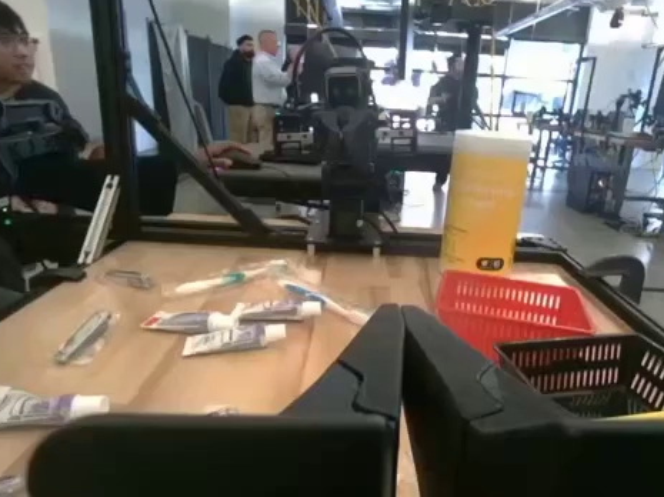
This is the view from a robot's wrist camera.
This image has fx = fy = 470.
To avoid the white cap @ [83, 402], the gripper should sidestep right.
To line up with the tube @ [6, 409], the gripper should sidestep left.
